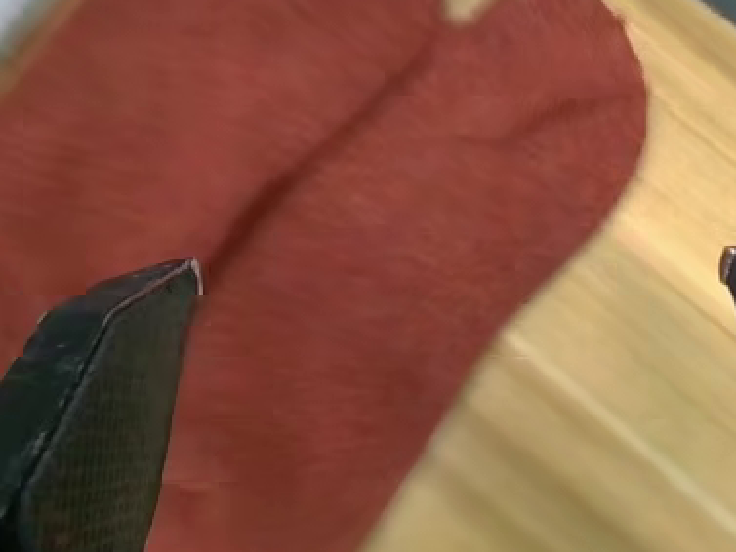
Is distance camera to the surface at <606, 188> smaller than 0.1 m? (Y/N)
N

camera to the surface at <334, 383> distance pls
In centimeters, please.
The camera is separated from the surface at <334, 383> by 18.2 cm.

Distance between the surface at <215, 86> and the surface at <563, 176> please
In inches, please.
A string stretched from the surface at <215, 86> to the surface at <563, 176> would measure 3.5 in.

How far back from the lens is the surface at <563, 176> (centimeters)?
From the viewpoint of this photo, the surface at <563, 176> is 18.5 cm away.

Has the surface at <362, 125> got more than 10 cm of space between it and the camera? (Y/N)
Y

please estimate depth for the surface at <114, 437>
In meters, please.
The surface at <114, 437> is at a depth of 0.076 m.

